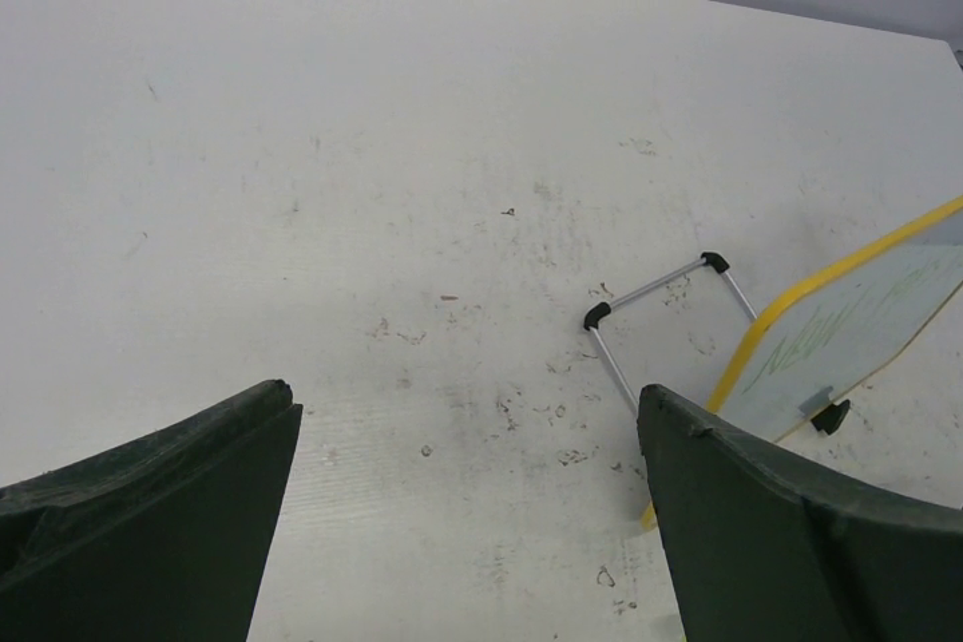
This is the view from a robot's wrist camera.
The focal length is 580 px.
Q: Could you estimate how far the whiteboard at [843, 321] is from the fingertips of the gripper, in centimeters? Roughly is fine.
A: 24 centimeters.
